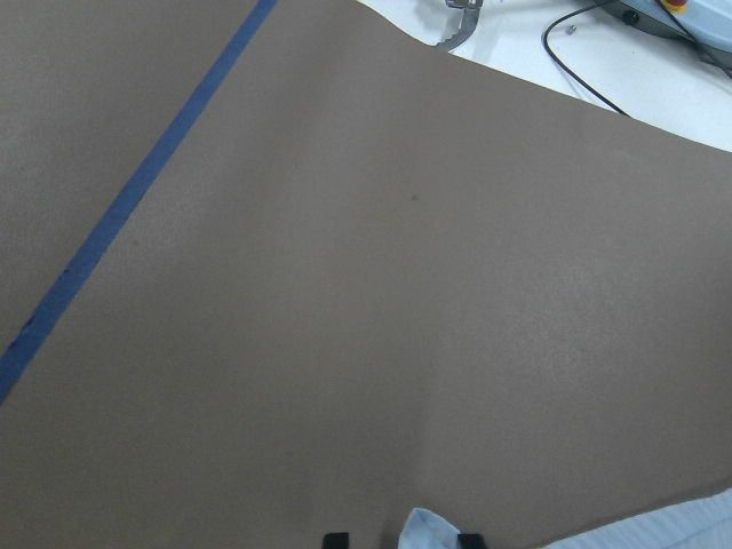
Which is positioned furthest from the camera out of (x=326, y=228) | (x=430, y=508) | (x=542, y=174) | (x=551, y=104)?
(x=551, y=104)

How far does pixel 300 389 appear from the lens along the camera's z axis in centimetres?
20.8

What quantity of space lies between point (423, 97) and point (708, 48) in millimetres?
415

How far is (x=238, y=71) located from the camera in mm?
287

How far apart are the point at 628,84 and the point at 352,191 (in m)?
0.392

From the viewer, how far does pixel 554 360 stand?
0.234 m

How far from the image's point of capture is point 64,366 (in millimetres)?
196

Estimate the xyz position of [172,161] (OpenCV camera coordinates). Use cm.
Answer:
(-9.1, -5.4, 25.0)

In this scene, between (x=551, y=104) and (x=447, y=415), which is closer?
(x=447, y=415)

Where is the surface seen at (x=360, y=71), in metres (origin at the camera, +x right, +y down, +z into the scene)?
(-0.003, -0.118, 0.304)

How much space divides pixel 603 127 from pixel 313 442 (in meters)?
0.251

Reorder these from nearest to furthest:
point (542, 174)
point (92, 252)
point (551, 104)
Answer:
1. point (92, 252)
2. point (542, 174)
3. point (551, 104)

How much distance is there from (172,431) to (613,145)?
28.0cm

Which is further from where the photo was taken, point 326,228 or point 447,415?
point 326,228

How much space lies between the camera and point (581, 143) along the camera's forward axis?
1.010ft

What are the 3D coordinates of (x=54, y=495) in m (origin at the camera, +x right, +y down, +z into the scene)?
(-0.103, 0.072, 0.175)

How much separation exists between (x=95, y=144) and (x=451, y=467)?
21.3cm

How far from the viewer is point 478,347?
9.11 inches

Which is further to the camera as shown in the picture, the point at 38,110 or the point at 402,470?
the point at 38,110

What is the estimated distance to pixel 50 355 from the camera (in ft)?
0.647

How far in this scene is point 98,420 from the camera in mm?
189

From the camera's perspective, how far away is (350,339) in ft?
0.729

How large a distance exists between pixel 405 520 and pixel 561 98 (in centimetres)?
25.9
